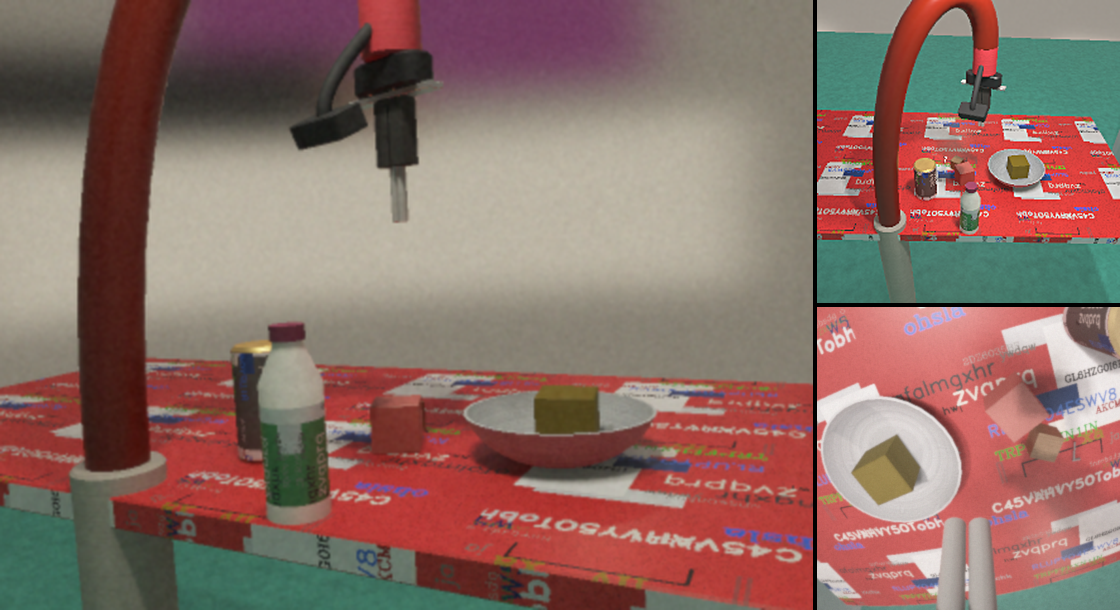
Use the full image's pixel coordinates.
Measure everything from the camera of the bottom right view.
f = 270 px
> Estimate depth: the block seen at (1014, 407). Round it.
approx. 28 cm
> ok so the can seen at (1118, 323) and the bowl seen at (917, 437), which one is further away from the camera in this shot
the bowl
> Where along the depth axis is the surface at (1014, 373), counting from the camera? Round it.
approx. 30 cm
